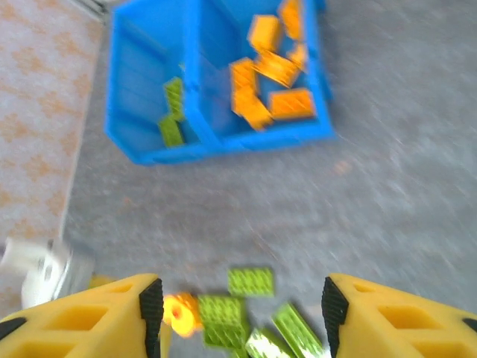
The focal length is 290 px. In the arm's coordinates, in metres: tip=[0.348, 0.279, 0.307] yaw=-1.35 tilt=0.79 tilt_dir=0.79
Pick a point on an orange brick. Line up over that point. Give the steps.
Orange brick: at (291, 104)
Spot straight below the gripper: (359, 245)
Offset right in the image ≈ -0.069 m
Offset up in the image ≈ 0.182 m
Image right, in the arm's axes = (cos(yaw), sin(yaw)) = (cos(-1.35), sin(-1.35)) = (0.219, -0.976)
Image up, in the arm's axes = (-sin(yaw), cos(yaw)) = (0.976, 0.219)
Move = offset right × image right + offset up × image up = -0.069 × (0.219, -0.976) + 0.182 × (0.976, 0.219) = (0.163, 0.107) m
New position = tip + move = (0.348, 0.279) + (0.163, 0.107) = (0.511, 0.386) m
Distance to move = √(0.163² + 0.107²) = 0.195 m
Lined up to begin with (within 0.02 m)? 0.195 ≥ 0.02, so no
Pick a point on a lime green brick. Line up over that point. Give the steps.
Lime green brick: at (264, 344)
Spot straight below the gripper: (359, 245)
Offset right in the image ≈ -0.117 m
Offset up in the image ≈ -0.122 m
Image right, in the arm's axes = (cos(yaw), sin(yaw)) = (cos(-1.35), sin(-1.35)) = (0.219, -0.976)
Image up, in the arm's axes = (-sin(yaw), cos(yaw)) = (0.976, 0.219)
Move = offset right × image right + offset up × image up = -0.117 × (0.219, -0.976) + (-0.122) × (0.976, 0.219) = (-0.145, 0.087) m
New position = tip + move = (0.348, 0.279) + (-0.145, 0.087) = (0.203, 0.366) m
Distance to move = √((-0.145)² + 0.087²) = 0.169 m
Lined up to begin with (within 0.02 m)? 0.169 ≥ 0.02, so no
